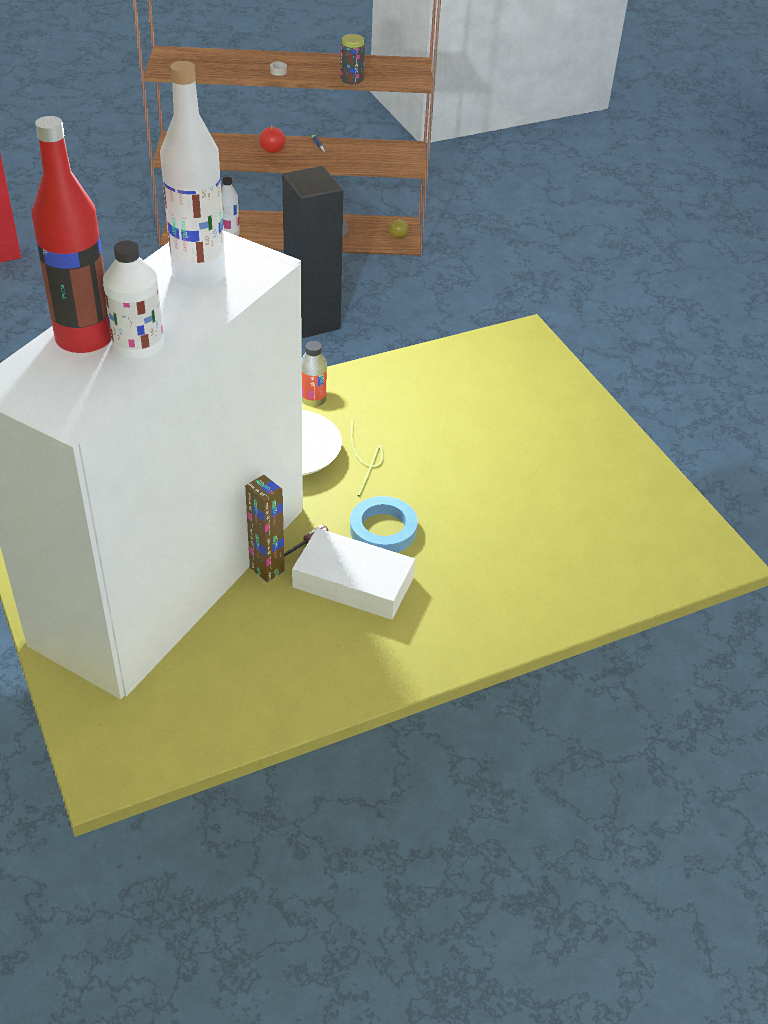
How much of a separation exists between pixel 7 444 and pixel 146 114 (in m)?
2.27

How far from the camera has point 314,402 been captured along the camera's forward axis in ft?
7.45

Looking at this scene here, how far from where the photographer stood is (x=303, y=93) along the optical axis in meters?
4.59

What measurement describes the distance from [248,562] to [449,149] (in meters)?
2.77

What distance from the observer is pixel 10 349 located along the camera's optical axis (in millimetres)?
3401

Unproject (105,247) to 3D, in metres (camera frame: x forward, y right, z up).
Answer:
(3.787, -0.880, 0.836)

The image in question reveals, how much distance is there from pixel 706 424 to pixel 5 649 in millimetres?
1919

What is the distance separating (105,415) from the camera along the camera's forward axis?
1.47 m

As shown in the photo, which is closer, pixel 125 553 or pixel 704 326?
pixel 125 553

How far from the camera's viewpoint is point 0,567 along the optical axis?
77.09 inches

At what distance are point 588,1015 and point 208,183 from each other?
1.55m

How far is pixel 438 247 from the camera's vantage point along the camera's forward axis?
386.7 centimetres

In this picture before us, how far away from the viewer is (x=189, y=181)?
155.7 cm

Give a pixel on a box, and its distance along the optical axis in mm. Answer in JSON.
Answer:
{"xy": [265, 527], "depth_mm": 1868}

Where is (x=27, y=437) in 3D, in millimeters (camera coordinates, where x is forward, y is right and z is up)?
(1469, -437, 91)

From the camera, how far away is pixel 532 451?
2.21 meters

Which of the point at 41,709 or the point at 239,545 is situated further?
the point at 239,545

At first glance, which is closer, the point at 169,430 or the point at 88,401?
the point at 88,401
